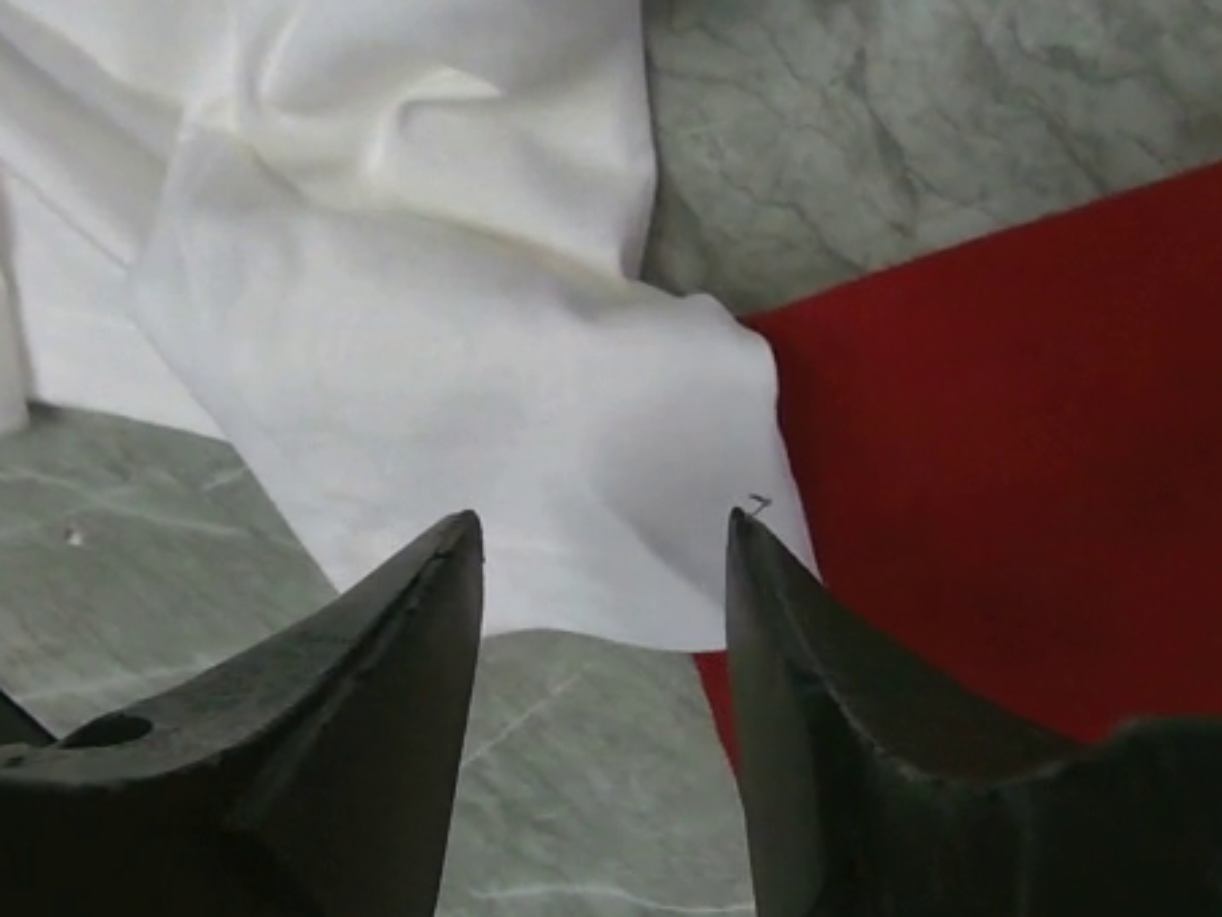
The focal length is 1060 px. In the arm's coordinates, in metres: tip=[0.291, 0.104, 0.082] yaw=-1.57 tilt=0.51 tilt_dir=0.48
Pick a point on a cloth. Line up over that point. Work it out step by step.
Cloth: at (203, 98)
Going straight down, the gripper lands at: (640, 466)
Gap right in the image ≈ -0.102 m
Gap up in the image ≈ 0.048 m
Image right, in the arm's axes = (cos(yaw), sin(yaw)) = (cos(-1.57), sin(-1.57)) = (0.001, -1.000)
Image up, in the arm's axes = (-sin(yaw), cos(yaw)) = (1.000, 0.001)
Move = gap right × image right + gap up × image up = -0.102 × (0.001, -1.000) + 0.048 × (1.000, 0.001) = (0.048, 0.102) m
Goal = tip + move = (0.291, 0.104) + (0.048, 0.102) = (0.339, 0.206) m
Length of the move = √(0.048² + 0.102²) = 0.113 m
Lined up before the move (within 0.02 m)? 0.113 ≥ 0.02, so no
